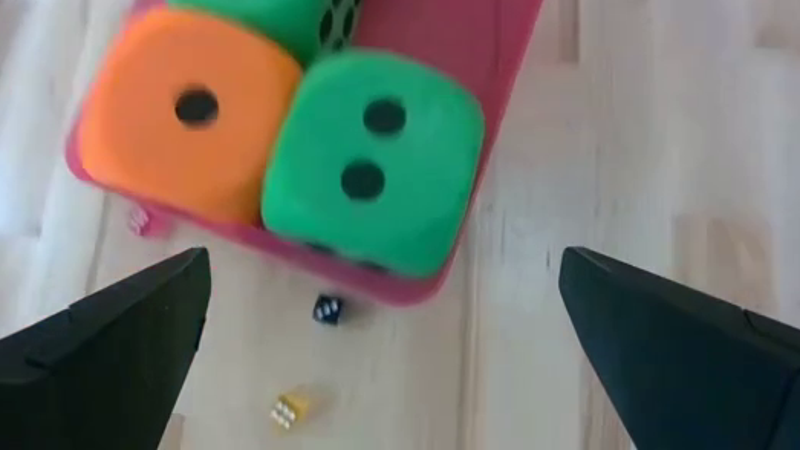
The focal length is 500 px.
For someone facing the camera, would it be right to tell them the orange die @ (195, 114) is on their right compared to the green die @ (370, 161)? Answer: yes
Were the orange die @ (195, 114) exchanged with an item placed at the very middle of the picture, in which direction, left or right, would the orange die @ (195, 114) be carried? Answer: right
